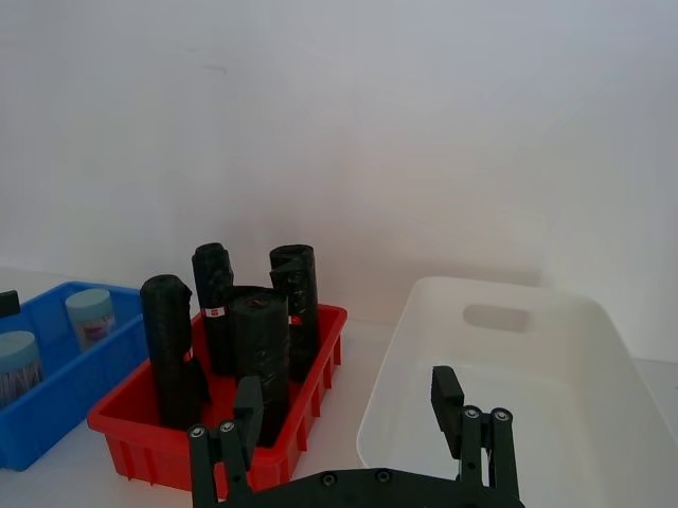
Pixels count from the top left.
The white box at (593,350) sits 0.421m from the camera.
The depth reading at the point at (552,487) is 0.362m.
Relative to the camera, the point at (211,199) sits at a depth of 0.623m.
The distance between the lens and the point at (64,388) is 0.409m.
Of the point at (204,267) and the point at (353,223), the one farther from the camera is the point at (353,223).
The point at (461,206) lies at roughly 0.523m from the camera.
